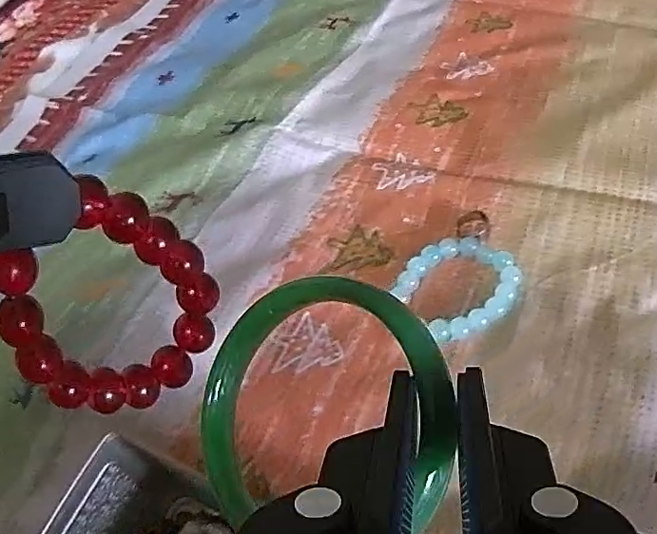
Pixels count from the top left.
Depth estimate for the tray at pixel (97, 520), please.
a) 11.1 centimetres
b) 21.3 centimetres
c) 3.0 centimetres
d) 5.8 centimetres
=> b)
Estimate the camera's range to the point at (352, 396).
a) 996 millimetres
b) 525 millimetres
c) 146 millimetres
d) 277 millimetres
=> d)
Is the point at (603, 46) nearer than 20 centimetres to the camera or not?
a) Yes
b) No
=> b)
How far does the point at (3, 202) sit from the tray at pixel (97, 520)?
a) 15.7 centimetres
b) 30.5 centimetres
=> a)
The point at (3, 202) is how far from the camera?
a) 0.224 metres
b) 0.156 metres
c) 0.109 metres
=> c)
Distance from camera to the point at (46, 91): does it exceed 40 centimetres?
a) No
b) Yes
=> b)
